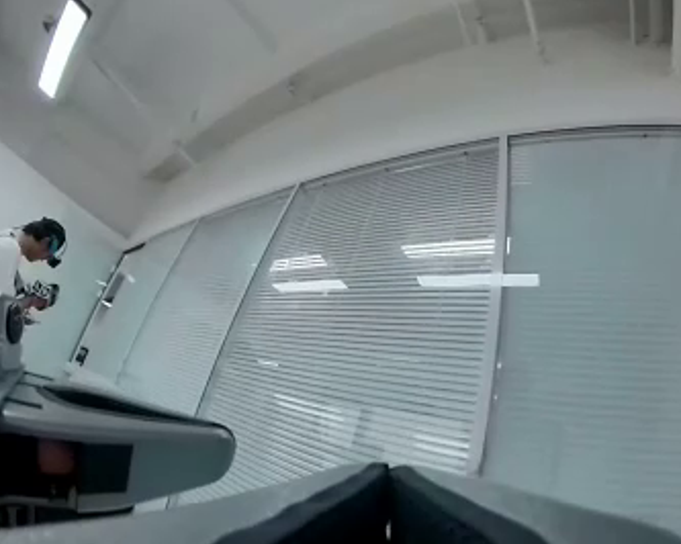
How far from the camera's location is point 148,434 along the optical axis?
3.89 inches

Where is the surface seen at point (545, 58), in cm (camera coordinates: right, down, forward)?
(103.1, -117.7, 129.0)

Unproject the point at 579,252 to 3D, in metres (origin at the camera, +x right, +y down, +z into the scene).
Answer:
(0.666, -0.073, 0.726)

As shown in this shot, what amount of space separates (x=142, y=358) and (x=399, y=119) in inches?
80.77

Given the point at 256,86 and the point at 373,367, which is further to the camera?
the point at 256,86

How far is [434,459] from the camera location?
0.644m

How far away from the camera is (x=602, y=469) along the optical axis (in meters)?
0.433

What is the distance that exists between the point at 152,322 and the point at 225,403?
3.735 ft

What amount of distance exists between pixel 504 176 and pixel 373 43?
1.596 m

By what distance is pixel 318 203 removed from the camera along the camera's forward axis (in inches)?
61.56

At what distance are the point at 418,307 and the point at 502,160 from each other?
0.667 m

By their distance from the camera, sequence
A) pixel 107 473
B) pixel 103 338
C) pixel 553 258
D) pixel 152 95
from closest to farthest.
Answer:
1. pixel 107 473
2. pixel 553 258
3. pixel 103 338
4. pixel 152 95

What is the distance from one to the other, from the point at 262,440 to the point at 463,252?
35.83 inches

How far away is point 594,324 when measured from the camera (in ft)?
1.998

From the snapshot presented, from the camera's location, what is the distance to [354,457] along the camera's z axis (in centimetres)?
75.1

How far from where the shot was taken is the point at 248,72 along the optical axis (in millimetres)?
2384

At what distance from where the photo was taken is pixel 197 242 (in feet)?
7.169

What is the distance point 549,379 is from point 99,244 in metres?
4.428

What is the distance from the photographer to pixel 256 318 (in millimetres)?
1312

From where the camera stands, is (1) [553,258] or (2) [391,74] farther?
(2) [391,74]

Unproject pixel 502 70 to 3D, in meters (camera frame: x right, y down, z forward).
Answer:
(0.829, -1.117, 1.413)

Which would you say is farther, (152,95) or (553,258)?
(152,95)

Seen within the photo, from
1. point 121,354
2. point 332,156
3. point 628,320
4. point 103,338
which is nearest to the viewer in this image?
point 628,320
